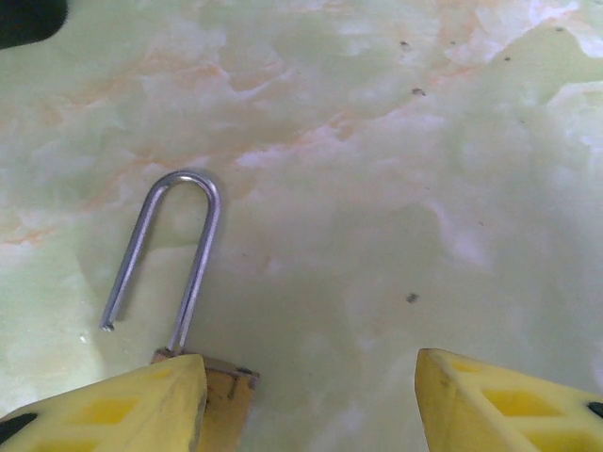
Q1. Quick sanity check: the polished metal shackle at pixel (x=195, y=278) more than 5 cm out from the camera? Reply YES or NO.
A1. YES.

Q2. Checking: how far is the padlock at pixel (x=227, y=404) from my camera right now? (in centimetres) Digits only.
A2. 10.4

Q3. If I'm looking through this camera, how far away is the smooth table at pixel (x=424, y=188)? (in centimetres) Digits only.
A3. 12.4

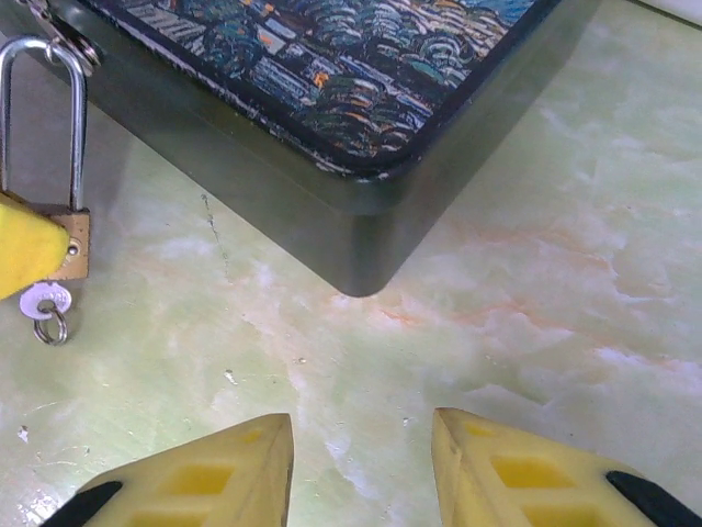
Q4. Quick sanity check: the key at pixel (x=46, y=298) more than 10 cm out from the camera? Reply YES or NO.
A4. YES.

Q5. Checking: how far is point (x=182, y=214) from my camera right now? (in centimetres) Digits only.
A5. 18.2

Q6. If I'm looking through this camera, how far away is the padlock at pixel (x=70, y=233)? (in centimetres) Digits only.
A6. 15.0

